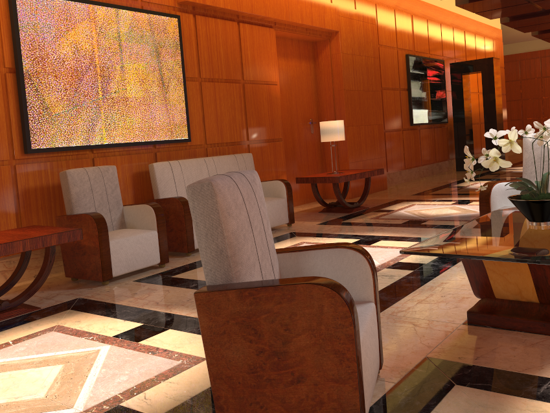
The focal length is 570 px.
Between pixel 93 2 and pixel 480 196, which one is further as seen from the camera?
pixel 93 2

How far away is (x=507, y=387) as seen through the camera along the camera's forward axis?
7.83 ft

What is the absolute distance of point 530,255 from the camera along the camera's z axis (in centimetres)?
252

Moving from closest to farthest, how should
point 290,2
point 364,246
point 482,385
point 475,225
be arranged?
point 482,385 < point 475,225 < point 364,246 < point 290,2

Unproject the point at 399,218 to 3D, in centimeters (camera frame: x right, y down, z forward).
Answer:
(152, 15, 698)

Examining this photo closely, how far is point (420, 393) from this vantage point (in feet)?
7.90

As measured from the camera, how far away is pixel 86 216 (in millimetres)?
4748

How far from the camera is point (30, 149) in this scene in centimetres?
512

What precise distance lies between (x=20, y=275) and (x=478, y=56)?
1369 cm

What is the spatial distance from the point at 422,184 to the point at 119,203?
695cm

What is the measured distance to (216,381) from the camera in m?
2.09

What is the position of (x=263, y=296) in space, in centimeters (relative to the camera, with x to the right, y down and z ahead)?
(-4, 31, 199)

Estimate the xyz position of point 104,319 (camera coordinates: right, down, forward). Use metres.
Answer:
(-1.11, 0.74, 3.83)

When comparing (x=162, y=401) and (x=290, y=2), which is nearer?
(x=162, y=401)

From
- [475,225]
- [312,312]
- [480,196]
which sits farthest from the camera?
[480,196]

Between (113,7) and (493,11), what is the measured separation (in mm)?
8371

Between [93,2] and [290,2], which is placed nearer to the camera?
[93,2]

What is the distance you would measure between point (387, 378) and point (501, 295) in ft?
3.20

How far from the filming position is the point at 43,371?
3.02 m

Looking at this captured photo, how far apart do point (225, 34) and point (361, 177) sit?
2622 millimetres

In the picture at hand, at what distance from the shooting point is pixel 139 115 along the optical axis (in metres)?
6.07

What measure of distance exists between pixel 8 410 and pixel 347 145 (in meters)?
7.38

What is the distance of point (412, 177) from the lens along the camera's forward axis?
11.8 m
